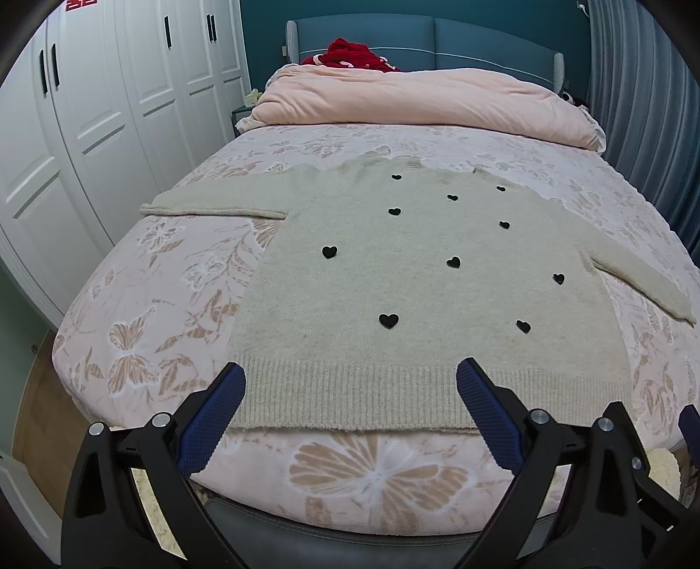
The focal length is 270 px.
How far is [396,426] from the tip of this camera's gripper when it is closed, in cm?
11.5

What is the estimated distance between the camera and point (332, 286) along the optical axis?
1.030 feet

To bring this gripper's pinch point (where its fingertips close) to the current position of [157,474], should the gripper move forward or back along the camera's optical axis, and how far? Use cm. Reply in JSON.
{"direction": "back", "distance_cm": 9.0}

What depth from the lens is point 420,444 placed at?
0.640ft

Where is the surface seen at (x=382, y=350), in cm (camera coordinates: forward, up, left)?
(25.1, -6.3, -3.2)

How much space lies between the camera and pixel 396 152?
636mm

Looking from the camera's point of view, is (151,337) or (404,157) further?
(404,157)

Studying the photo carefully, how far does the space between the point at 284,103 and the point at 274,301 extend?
36.22 inches

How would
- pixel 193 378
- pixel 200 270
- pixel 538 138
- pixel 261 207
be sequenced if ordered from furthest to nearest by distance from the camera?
pixel 538 138, pixel 261 207, pixel 200 270, pixel 193 378

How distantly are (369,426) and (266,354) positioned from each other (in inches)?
4.85

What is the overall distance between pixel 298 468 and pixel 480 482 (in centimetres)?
16.0

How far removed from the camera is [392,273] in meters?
0.323

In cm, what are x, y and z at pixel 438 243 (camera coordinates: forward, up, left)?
(35.8, 5.7, -12.4)

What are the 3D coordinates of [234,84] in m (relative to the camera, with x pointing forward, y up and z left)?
(1.460, 1.492, 0.859)

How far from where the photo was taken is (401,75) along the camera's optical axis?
934mm

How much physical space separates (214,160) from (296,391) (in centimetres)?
74.8

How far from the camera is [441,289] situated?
302 mm

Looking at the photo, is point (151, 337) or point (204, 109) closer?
point (151, 337)

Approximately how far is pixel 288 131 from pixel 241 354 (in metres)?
0.834

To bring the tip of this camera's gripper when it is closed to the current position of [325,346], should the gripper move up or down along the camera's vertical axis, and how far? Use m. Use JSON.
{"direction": "down", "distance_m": 0.025}

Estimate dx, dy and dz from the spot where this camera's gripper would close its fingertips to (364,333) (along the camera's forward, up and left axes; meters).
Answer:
(0.136, -0.014, -0.015)

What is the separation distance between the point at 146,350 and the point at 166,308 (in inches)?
2.66

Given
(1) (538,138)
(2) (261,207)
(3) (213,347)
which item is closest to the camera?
(3) (213,347)

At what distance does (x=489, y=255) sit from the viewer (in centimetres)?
33.9

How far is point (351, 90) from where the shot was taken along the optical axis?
0.809 m

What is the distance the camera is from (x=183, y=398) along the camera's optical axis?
22.3 centimetres

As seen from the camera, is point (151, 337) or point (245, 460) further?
point (151, 337)
